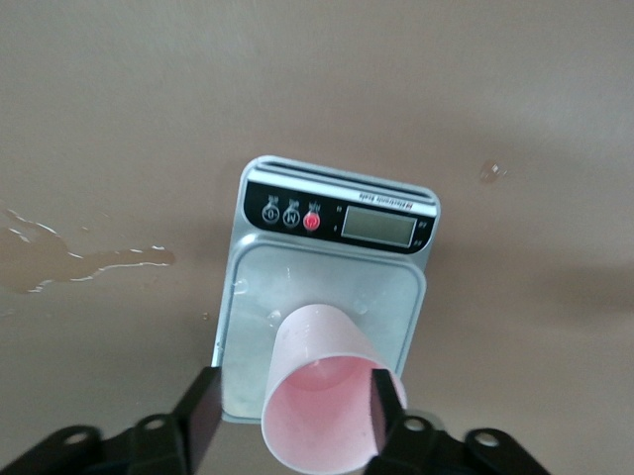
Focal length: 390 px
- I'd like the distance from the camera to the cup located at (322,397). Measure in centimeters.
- 26.2 centimeters
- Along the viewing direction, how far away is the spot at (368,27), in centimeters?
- 25.7 centimeters
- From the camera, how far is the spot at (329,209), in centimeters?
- 26.3 centimeters
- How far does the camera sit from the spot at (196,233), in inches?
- 11.1 inches
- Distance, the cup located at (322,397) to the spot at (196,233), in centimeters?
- 14.7 centimeters
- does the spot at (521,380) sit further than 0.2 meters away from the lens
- yes
